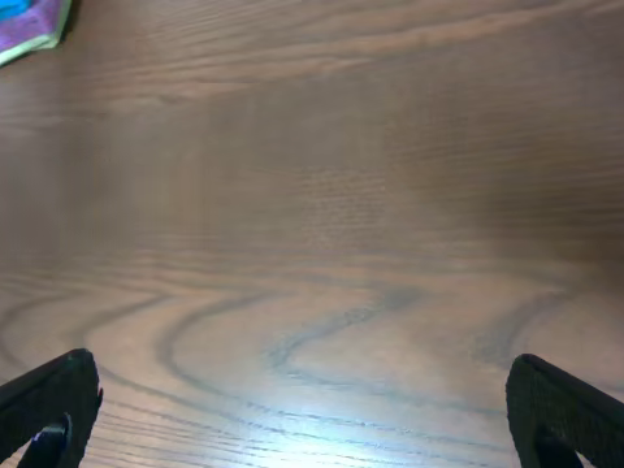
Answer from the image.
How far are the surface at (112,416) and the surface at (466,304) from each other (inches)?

That's roughly 10.8 inches.

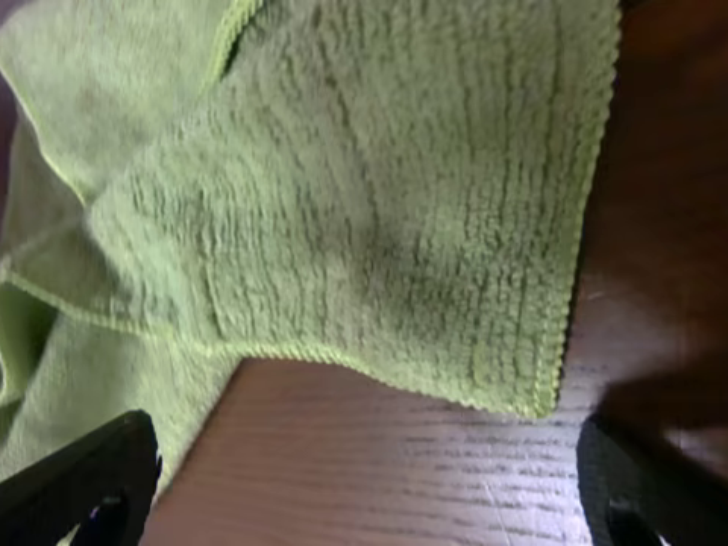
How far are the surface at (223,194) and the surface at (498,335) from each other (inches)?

That's roughly 2.9 inches.

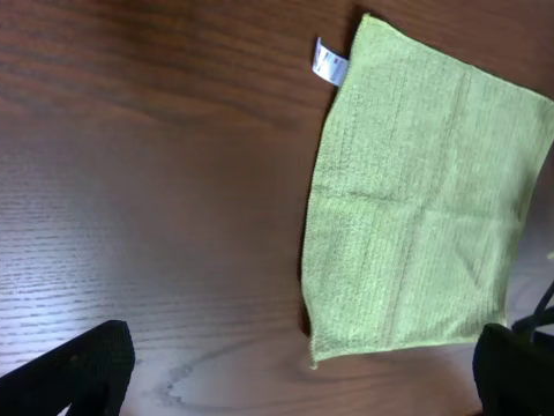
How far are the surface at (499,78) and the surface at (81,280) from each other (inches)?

That's roughly 17.2 inches.

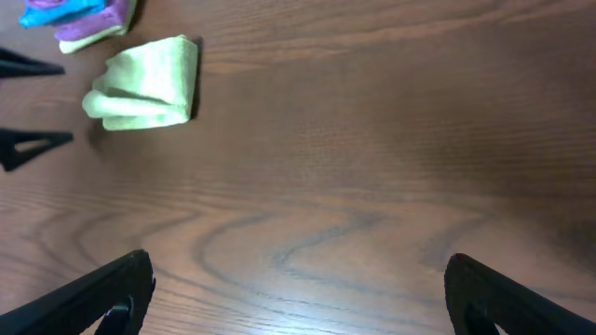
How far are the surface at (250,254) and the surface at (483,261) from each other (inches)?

That's roughly 8.0 inches.

